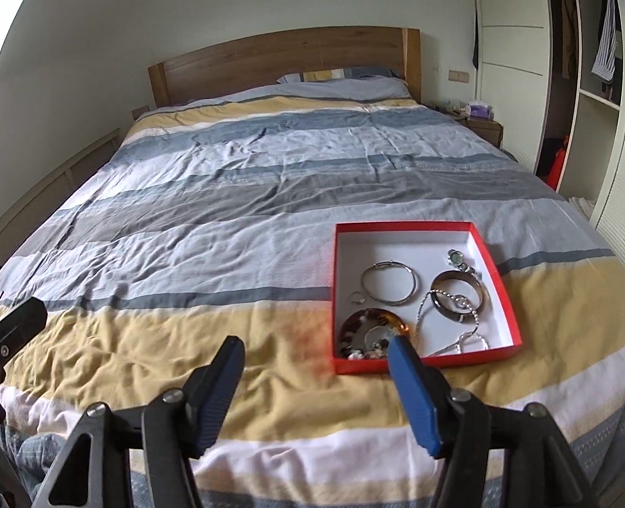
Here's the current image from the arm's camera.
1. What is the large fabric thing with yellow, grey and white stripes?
A duvet or bed cover
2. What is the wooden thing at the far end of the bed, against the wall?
It is the bed's wooden headboard.
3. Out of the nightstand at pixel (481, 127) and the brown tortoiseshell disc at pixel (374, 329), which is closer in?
brown tortoiseshell disc
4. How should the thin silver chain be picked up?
Grip it gently and lift it slowly so it doesn't snag on the other jewellery or break.
